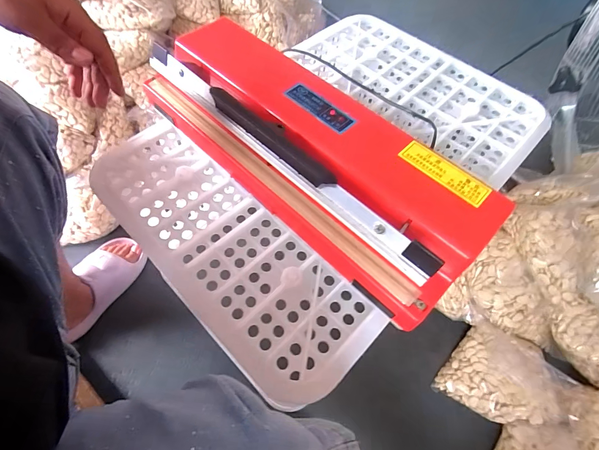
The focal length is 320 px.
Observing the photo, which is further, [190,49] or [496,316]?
[496,316]

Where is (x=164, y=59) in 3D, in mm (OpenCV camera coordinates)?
(-161, -196, 378)

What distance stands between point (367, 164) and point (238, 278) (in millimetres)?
185

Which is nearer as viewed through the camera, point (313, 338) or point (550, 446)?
point (313, 338)

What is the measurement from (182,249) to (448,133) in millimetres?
418

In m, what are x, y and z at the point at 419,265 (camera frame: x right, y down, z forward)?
(0.097, 0.033, 0.266)

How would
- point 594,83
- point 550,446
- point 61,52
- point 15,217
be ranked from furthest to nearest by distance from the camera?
point 594,83
point 550,446
point 15,217
point 61,52

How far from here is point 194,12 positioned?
0.824 metres

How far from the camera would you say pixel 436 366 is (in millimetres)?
626

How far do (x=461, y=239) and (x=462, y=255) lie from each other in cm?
1.5

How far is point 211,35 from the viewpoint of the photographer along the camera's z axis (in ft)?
1.357

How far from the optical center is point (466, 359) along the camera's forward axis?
0.602 metres

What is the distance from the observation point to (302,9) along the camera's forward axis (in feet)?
3.116

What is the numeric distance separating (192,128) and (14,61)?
0.514m

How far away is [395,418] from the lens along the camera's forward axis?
0.570 m

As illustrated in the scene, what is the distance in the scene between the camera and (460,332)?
0.663 metres

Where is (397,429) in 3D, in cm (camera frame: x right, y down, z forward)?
(16.9, 35.5, 56.4)

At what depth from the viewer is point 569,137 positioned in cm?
73.6

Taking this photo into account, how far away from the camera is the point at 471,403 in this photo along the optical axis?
0.578 meters

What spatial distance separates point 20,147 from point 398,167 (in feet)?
1.382

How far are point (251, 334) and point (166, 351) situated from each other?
34.8cm

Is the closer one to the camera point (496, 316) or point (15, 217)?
point (15, 217)

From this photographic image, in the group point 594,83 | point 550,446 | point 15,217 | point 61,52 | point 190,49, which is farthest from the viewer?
point 594,83
